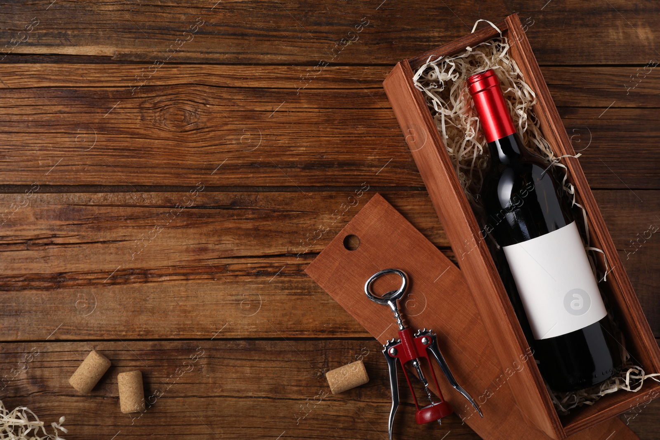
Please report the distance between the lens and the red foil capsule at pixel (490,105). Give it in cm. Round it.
About 44 cm.
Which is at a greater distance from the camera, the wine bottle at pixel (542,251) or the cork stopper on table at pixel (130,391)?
The cork stopper on table.
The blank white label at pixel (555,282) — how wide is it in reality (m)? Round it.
About 0.09 m.
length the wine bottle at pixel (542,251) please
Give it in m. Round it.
About 0.29 m.
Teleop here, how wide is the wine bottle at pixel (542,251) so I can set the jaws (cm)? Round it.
About 7 cm.
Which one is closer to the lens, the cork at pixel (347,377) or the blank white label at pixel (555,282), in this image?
The blank white label.
